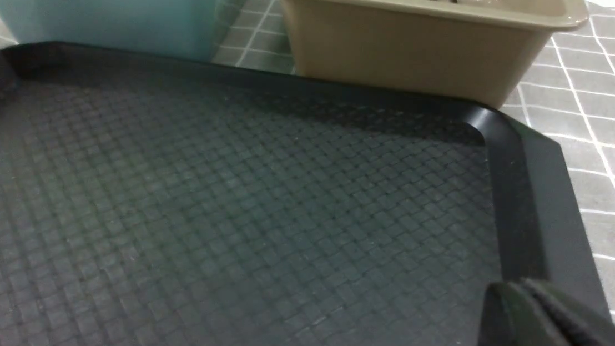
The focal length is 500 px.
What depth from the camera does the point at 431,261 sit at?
0.27 m

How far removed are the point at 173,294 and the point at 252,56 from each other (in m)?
0.25

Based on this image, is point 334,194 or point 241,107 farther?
point 241,107

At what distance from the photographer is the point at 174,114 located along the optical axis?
1.218ft

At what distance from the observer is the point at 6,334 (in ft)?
0.78

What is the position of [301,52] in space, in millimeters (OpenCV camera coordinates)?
(-4, -90, 382)

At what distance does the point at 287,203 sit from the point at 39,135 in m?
0.18

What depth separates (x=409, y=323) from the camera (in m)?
0.24

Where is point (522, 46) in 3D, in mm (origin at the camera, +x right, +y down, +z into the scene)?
(144, -84, 334)

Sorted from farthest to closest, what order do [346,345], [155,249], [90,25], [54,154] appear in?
[90,25], [54,154], [155,249], [346,345]

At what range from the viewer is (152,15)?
383mm

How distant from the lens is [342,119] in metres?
0.37

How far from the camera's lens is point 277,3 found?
20.74 inches

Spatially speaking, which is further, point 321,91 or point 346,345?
point 321,91

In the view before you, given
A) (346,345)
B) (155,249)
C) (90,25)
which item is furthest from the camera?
(90,25)

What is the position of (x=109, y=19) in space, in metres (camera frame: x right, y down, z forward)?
(-0.149, -0.115, 0.393)

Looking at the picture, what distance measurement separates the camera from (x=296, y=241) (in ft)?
0.93

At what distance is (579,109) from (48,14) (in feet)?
1.39

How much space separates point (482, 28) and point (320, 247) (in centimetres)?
17.7

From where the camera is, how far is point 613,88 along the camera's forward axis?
0.43 metres

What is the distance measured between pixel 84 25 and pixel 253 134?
166 millimetres

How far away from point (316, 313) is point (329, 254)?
3.9 centimetres

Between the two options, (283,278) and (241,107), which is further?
(241,107)
